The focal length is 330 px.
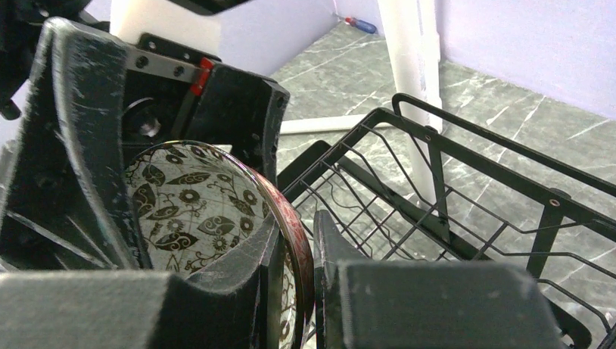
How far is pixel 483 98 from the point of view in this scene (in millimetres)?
561

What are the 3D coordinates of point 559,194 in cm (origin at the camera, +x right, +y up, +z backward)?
(15.2, -1.2, -19.3)

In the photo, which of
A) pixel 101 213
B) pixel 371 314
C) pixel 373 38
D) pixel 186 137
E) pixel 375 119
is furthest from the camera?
pixel 373 38

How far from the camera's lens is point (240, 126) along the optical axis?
0.209m

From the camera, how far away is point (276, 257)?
0.324ft

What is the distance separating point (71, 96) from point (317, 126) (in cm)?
54.3

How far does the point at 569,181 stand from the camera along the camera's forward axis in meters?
0.432

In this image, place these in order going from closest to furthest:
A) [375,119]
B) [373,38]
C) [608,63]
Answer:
[375,119], [608,63], [373,38]

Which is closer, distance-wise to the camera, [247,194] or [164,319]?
[164,319]

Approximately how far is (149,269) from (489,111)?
1.872 ft

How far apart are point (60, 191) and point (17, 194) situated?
0.043 ft

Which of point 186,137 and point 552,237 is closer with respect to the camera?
point 186,137

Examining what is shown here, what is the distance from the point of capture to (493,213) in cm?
42.4

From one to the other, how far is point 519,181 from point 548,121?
1.233 feet

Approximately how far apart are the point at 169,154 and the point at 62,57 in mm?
56

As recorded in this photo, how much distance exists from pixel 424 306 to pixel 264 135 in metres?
0.181

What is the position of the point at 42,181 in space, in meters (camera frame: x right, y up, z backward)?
(-0.102, -0.003, -0.127)

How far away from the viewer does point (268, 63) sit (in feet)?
2.753

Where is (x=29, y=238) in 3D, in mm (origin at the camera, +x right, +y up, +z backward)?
(-114, -26, -135)

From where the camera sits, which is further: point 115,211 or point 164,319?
point 115,211

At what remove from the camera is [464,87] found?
0.592 meters

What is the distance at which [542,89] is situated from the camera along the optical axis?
522mm

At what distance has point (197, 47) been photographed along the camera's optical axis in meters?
0.170
